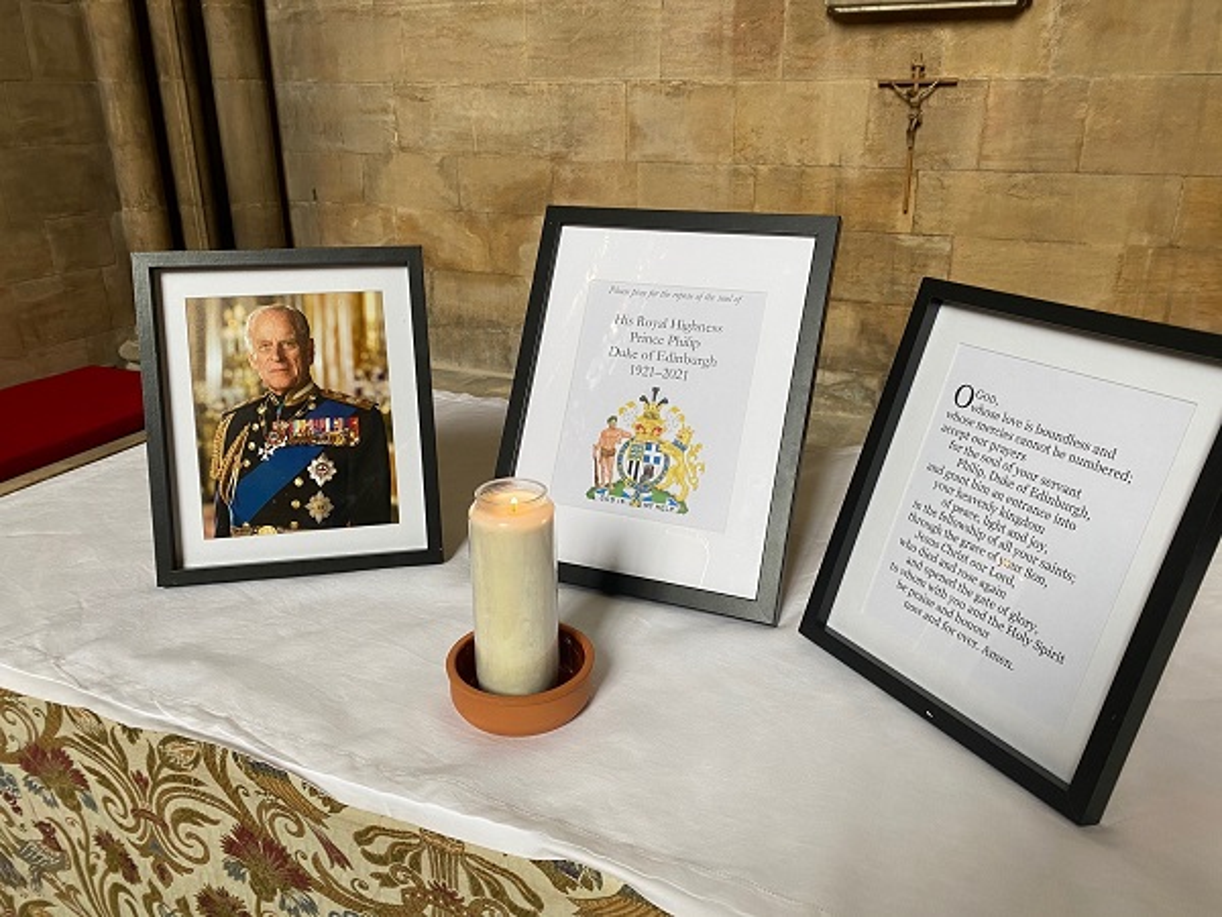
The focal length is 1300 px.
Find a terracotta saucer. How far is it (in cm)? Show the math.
Pixel: (524, 706)
Edge pixels: (453, 699), (589, 681)
Span in the image = √((589 - 453)² + (699 - 681)²) = 137 px
Real span ≈ 12.4 cm
Depth = focal length × real span / span in the image = 1300 × 12.4 / 137 = 117.7 cm
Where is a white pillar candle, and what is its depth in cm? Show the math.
Pixel: (514, 587)
Edge pixels: (510, 477), (518, 693)
Span in the image = √((518 - 510)² + (693 - 477)²) = 216 px
Real span ≈ 19.2 cm
Depth = focal length × real span / span in the image = 1300 × 19.2 / 216 = 115.6 cm
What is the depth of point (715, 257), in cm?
136.9
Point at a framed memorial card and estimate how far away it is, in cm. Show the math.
Pixel: (673, 396)
Edge pixels: (660, 600), (681, 212)
Span in the image = √((681 - 660)² + (600 - 212)²) = 389 px
Real span ≈ 41.0 cm
Depth = focal length × real span / span in the image = 1300 × 41.0 / 389 = 137.0 cm
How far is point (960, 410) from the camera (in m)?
1.207
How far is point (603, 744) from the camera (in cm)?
115.5
